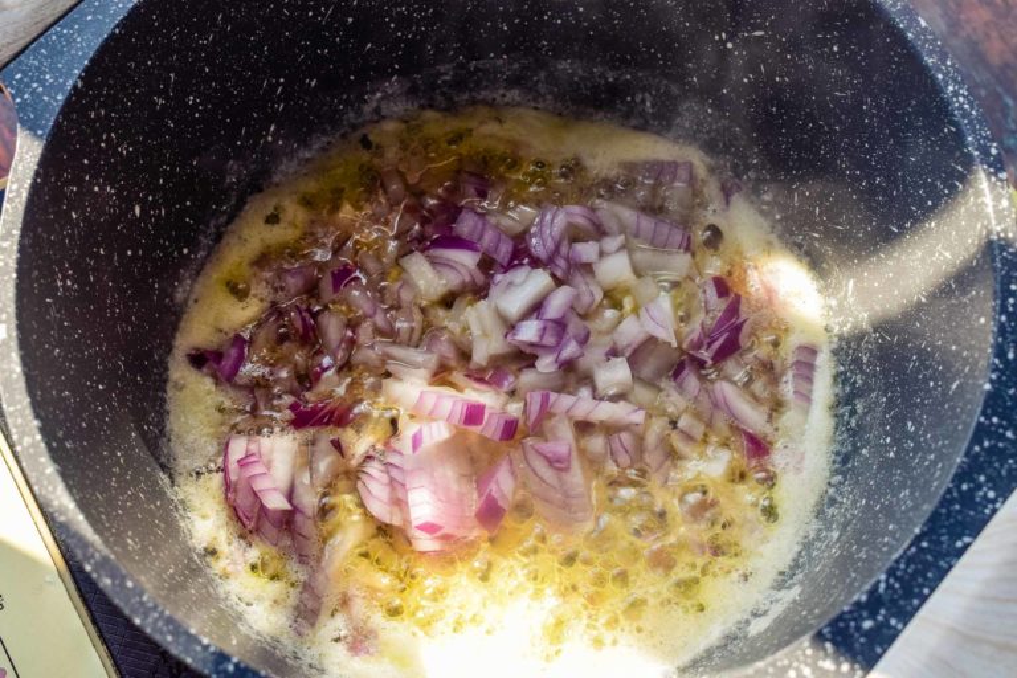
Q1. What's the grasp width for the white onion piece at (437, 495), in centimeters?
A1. 1.8 centimeters

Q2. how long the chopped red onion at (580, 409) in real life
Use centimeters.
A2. 3.2 centimeters

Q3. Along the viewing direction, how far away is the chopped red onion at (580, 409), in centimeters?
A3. 37.8 centimeters

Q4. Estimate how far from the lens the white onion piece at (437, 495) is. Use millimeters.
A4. 367 millimeters

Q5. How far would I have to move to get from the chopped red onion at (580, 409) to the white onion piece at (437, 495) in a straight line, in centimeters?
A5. 4.6 centimeters

